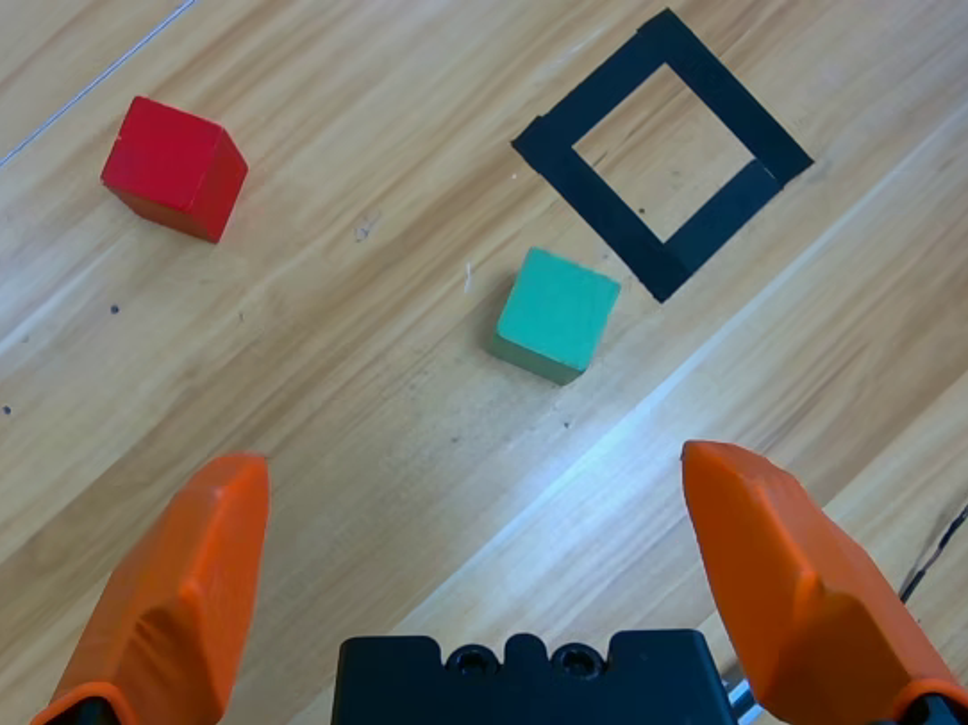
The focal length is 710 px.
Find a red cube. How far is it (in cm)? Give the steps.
Location: (175, 168)
Edge pixels: (115, 144), (238, 194)
Apparent size = √((238 - 115)² + (194 - 144)²) = 133 px
Real size ≈ 5.3 cm
Distance = focal length × real size / apparent size = 710 × 5.3 / 133 = 28.3 cm
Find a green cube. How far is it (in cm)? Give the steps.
Location: (556, 313)
Edge pixels: (509, 299), (598, 337)
Apparent size = √((598 - 509)² + (337 - 299)²) = 97 px
Real size ≈ 3.9 cm
Distance = focal length × real size / apparent size = 710 × 3.9 / 97 = 28.5 cm
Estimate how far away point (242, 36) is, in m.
0.331
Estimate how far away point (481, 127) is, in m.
0.328
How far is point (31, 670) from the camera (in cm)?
31.0
